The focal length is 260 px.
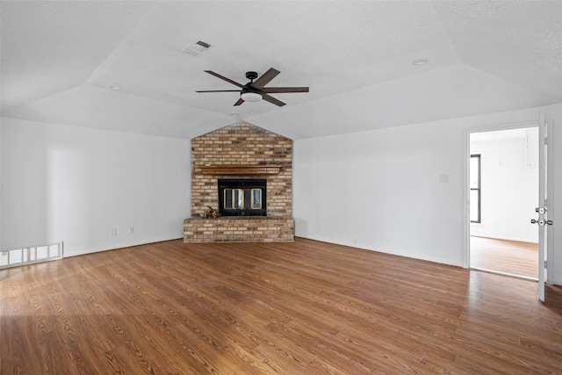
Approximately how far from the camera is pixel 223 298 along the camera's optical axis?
9.48ft

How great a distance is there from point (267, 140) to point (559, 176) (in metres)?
4.80

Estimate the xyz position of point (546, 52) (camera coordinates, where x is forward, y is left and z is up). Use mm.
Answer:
(2117, -2148, 1093)

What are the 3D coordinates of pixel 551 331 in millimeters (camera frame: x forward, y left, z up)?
(2225, -2302, -1224)

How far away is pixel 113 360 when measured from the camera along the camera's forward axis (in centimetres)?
188

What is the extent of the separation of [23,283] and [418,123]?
6115 millimetres

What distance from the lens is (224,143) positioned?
19.9ft

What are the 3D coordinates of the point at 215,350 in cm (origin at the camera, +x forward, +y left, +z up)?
(199, 50, -124)

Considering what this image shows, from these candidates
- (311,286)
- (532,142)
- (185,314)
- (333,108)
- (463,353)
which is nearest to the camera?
(463,353)

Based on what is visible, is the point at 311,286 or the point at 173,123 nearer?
the point at 311,286

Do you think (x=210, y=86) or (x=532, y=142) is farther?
(x=532, y=142)

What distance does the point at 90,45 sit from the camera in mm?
2279

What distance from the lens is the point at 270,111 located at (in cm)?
509

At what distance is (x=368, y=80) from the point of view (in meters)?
3.41

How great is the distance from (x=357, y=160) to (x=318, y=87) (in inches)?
77.6

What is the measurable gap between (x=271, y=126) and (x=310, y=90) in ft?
6.53

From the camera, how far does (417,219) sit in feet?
14.5

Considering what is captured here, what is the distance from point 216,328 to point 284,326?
591mm

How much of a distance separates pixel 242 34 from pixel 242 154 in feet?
12.5

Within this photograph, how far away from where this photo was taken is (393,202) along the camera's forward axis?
4.68 m

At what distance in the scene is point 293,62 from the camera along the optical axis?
290 cm

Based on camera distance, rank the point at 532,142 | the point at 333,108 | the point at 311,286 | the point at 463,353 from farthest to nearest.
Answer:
the point at 532,142 > the point at 333,108 > the point at 311,286 > the point at 463,353

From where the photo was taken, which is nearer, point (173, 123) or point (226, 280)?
point (226, 280)
